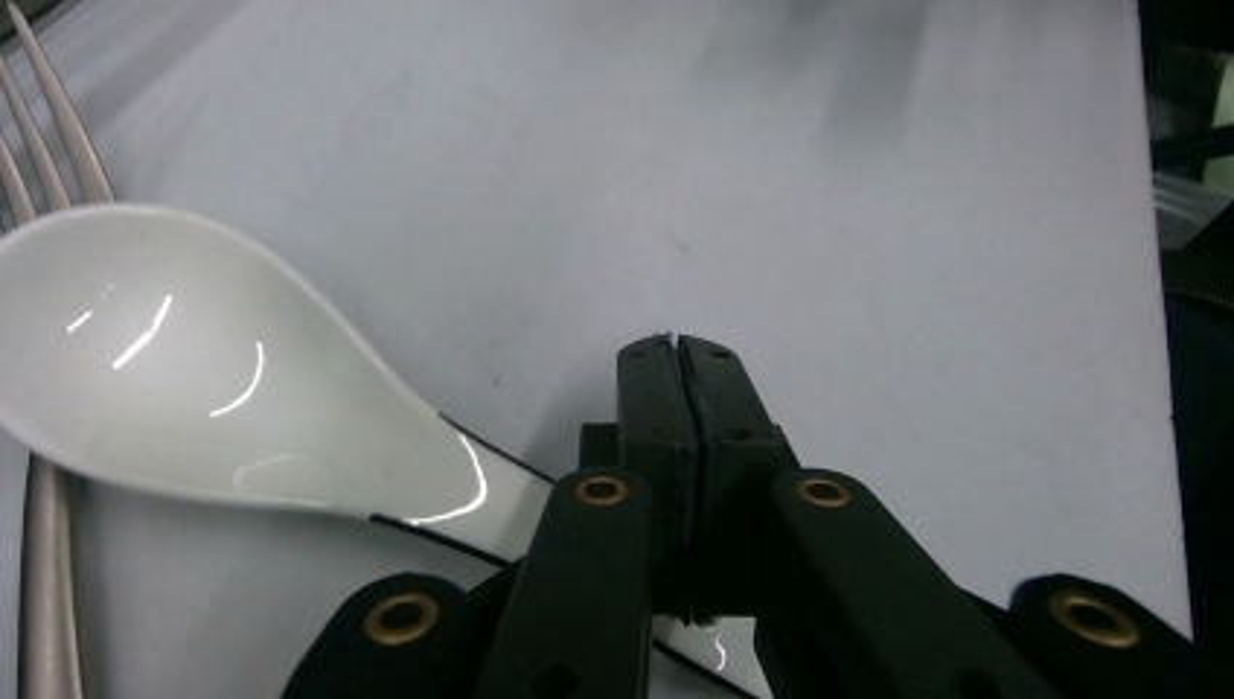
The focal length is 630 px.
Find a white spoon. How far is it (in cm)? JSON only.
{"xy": [216, 380], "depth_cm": 10.1}
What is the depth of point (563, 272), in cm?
13.1
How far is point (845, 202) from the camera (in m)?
0.148
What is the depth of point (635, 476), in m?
0.070
